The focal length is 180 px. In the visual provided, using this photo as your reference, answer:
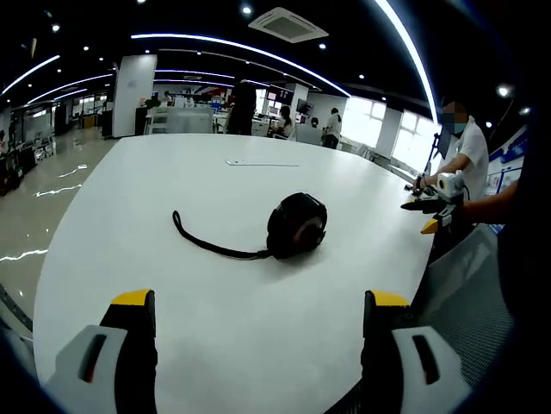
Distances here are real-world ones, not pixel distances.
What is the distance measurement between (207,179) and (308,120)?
5.05 m

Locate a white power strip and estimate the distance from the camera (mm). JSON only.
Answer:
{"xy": [255, 164], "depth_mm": 614}

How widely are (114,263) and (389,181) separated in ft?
4.66

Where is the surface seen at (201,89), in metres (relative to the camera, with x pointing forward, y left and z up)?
(5.323, 2.427, 4.465)

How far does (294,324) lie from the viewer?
0.17 meters

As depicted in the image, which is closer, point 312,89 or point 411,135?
point 411,135

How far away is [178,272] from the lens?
19.1cm

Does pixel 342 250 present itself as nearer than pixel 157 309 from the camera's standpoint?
No

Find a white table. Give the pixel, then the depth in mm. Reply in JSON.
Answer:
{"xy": [173, 198], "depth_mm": 322}

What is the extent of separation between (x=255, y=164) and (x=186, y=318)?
0.54m

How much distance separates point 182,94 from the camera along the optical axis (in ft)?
15.87

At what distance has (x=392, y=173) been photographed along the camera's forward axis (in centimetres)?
158.3

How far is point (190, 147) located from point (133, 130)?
5.14 meters

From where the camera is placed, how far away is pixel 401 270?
0.888 feet

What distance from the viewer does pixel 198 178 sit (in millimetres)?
429

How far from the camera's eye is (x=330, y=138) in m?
4.30

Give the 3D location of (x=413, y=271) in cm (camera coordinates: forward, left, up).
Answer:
(27.1, -30.4, -12.6)

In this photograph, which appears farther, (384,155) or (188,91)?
(188,91)

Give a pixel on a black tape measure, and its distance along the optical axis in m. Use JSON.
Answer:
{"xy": [296, 226], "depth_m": 0.224}

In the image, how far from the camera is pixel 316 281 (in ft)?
0.74
